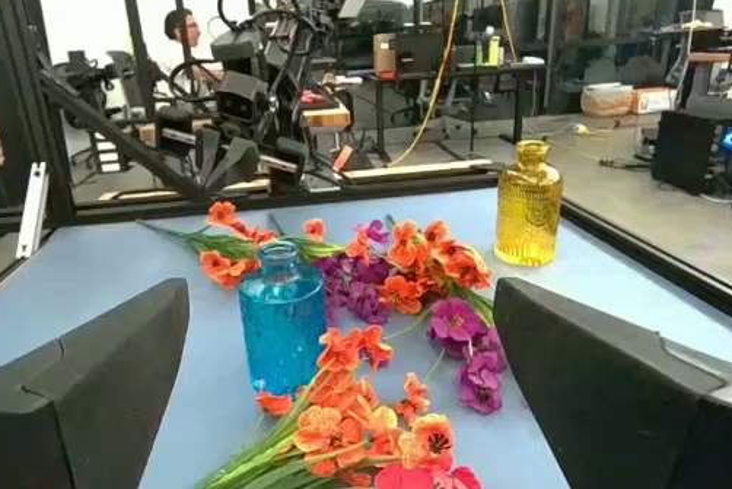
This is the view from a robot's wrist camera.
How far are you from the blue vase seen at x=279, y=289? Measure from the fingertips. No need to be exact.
22 cm.
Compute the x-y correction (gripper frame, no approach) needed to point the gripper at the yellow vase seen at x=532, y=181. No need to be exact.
Right by 22 cm and down by 8 cm.
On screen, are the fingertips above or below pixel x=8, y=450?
Above.
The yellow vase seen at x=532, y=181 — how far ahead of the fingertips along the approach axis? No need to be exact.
38 cm.
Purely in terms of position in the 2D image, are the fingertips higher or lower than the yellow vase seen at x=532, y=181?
Lower.
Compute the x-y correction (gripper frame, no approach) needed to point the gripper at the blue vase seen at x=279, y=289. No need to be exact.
Left by 3 cm and down by 10 cm.
